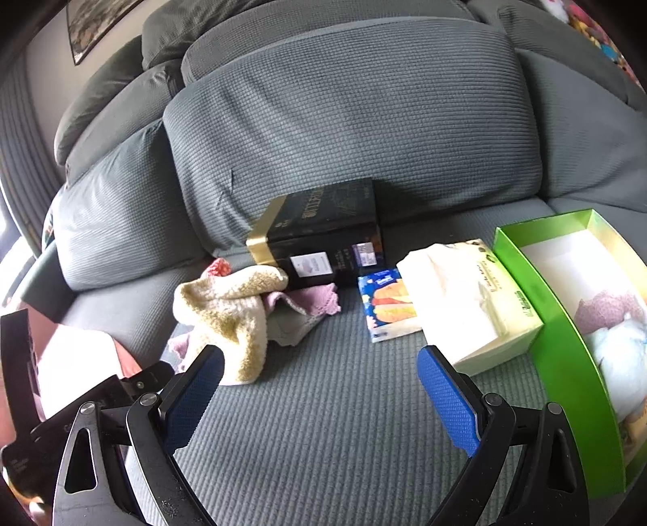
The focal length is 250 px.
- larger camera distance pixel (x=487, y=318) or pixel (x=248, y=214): pixel (x=248, y=214)
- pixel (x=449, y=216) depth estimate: 34.9 cm
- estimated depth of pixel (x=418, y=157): 30.1 cm
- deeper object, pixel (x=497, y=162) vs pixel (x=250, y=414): pixel (x=497, y=162)
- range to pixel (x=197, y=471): 17.1 cm
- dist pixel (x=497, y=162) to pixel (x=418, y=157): 14.2 cm
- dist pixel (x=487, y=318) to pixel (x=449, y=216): 24.6 cm
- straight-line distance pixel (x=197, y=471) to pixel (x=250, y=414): 9.2 cm
